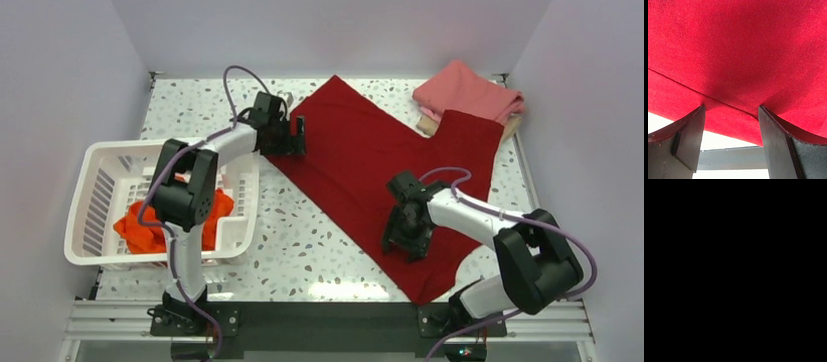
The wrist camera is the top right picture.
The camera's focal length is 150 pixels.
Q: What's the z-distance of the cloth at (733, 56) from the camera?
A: About 10.6 centimeters.
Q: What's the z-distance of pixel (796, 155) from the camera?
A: About 6.3 centimeters.
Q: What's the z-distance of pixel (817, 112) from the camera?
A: About 14.5 centimeters.
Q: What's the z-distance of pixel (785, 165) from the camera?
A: About 7.6 centimeters.
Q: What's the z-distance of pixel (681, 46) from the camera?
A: About 10.1 centimeters.
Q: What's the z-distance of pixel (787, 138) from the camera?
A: About 7.3 centimeters.
